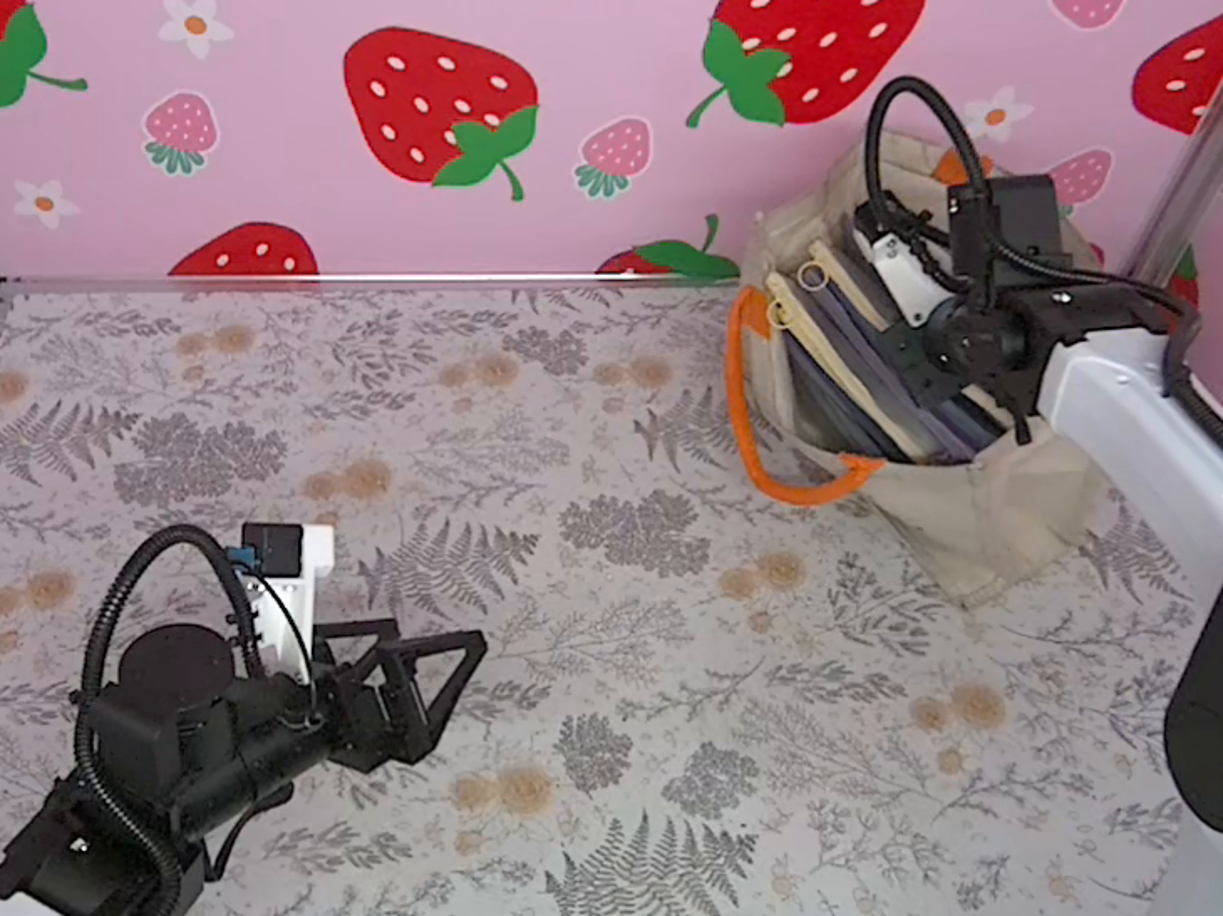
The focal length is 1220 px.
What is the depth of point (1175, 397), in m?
0.61
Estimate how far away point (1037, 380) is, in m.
0.68
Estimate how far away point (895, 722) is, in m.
0.94
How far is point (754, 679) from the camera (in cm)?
96.7
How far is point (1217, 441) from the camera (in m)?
0.58
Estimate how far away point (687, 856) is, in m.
0.88
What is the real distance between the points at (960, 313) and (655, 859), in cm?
43.5
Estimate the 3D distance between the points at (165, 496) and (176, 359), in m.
0.16
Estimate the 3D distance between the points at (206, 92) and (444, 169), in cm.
22.9
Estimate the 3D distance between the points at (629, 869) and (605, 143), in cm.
64.3
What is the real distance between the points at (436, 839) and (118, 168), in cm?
68.7
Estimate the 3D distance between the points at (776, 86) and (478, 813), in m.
0.68
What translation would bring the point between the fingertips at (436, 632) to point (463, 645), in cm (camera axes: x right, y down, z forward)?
1.8, -0.2, -5.1
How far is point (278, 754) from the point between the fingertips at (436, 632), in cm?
13.7
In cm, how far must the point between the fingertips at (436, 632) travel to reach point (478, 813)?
20.3
